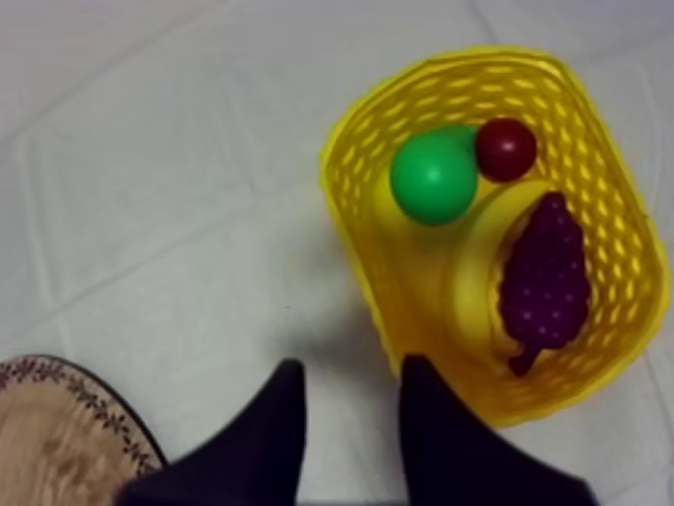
the point at <175, 178> range from camera: 0.43 m.
the yellow basket at <370, 290> range from camera: 0.29 m.
camera-to-point at <237, 294> distance: 0.41 m.
relative depth the point at <367, 202> wrt the point at <371, 273>: 0.07 m.
more distant: the point at <310, 444> or the point at <337, 171>: The point at <310, 444>.
the point at <553, 272> z distance from camera: 0.33 m.
